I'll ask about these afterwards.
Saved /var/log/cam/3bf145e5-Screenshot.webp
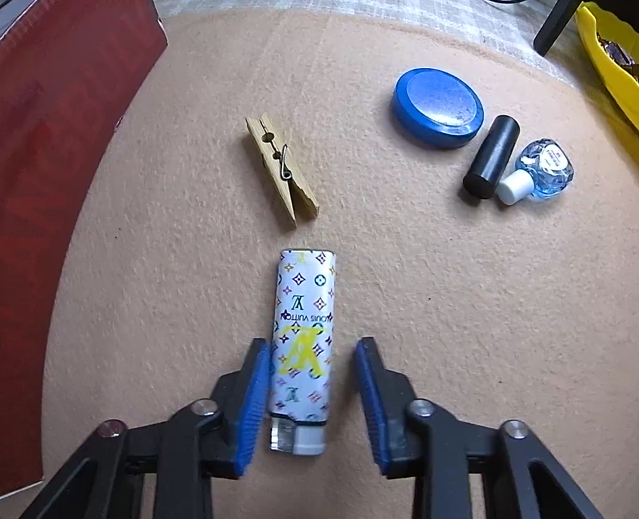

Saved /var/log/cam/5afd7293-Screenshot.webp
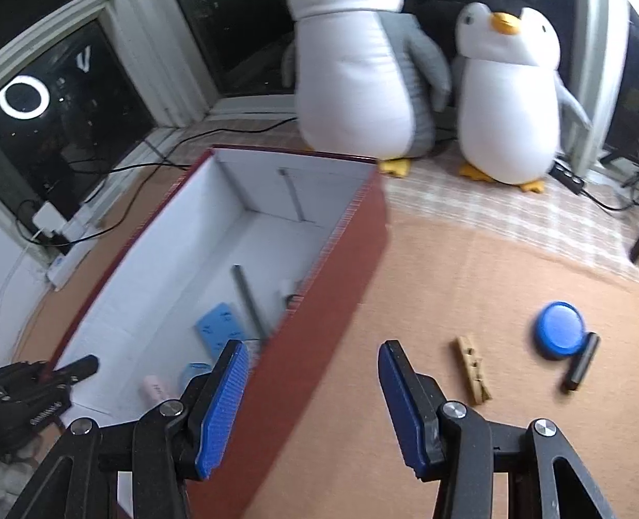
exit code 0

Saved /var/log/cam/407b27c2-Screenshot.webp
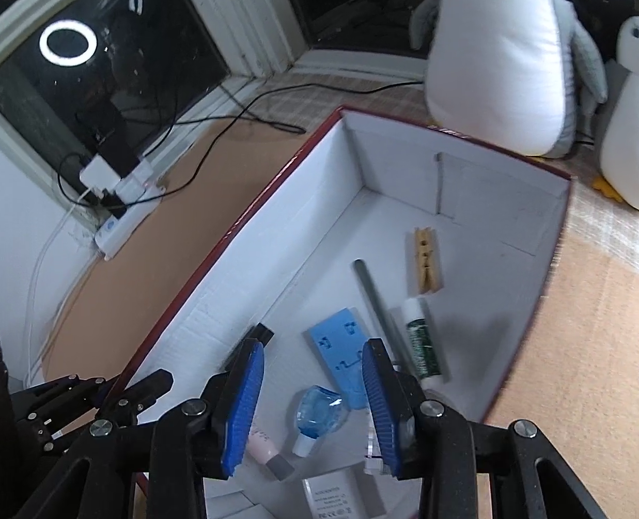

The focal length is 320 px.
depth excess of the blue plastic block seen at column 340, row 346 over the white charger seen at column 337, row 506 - 7 centimeters
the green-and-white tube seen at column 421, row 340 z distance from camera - 22 centimeters
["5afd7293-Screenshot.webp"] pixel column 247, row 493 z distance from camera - 18 centimeters
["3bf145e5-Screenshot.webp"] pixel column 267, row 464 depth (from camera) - 11 centimeters
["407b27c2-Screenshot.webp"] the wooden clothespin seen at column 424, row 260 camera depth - 25 centimeters
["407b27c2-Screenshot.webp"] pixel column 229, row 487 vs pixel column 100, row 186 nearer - pixel column 229, row 487
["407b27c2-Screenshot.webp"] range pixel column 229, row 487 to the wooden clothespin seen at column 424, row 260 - 25 centimeters
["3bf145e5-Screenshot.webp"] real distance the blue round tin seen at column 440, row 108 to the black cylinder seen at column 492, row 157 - 4 centimeters
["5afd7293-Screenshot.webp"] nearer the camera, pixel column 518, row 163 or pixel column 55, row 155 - pixel column 518, row 163
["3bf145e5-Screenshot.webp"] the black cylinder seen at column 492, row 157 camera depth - 13 centimeters
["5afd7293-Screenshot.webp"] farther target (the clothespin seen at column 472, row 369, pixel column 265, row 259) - pixel column 265, row 259
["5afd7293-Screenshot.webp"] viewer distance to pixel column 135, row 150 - 56 centimeters
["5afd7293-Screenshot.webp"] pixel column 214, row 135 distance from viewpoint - 55 centimeters
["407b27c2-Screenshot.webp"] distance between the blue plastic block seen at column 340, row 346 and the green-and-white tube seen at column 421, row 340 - 6 centimeters
